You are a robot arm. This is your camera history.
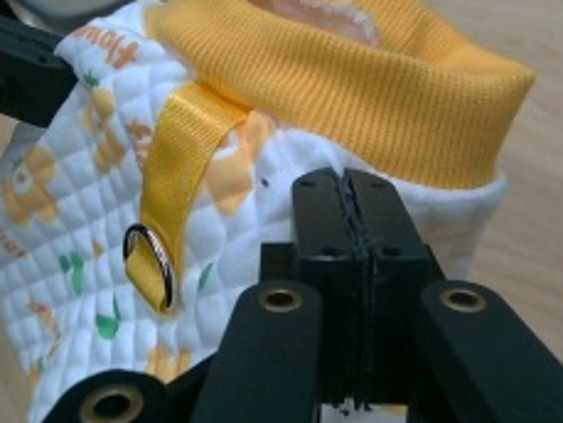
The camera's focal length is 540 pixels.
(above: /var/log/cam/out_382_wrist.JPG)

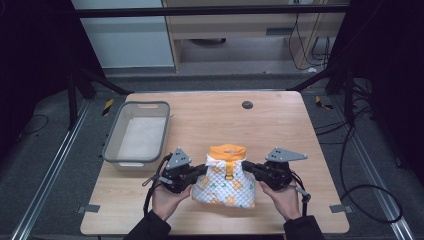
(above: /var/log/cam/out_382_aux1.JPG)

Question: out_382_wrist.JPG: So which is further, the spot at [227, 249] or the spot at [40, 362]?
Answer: the spot at [40, 362]

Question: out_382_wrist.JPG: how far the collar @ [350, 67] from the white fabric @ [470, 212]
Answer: 1.9 inches

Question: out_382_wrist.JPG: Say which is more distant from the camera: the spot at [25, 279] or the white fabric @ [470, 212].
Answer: the spot at [25, 279]

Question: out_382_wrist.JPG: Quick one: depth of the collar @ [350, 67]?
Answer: 4.7 inches

